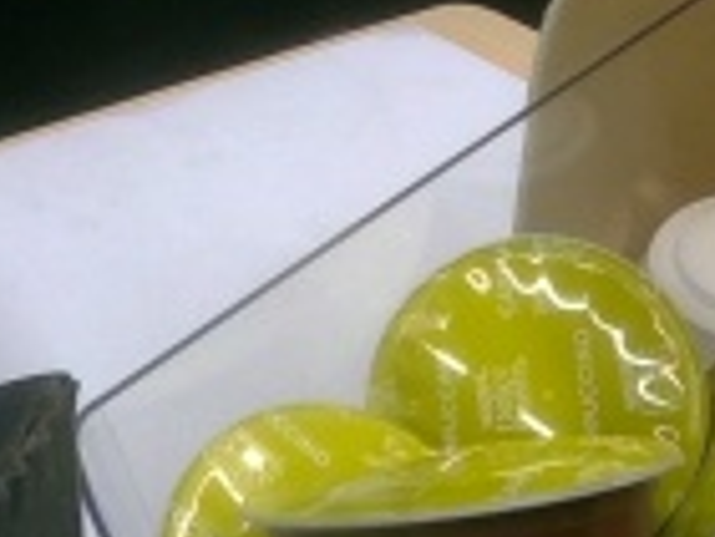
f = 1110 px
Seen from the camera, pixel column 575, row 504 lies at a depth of 11.0cm.
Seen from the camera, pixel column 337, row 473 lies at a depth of 15.9cm.
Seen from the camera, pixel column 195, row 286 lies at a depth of 40.5cm.
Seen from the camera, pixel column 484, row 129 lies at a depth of 51.6cm.
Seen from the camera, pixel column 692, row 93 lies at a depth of 21.5cm.
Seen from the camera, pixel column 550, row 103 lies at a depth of 18.9cm.
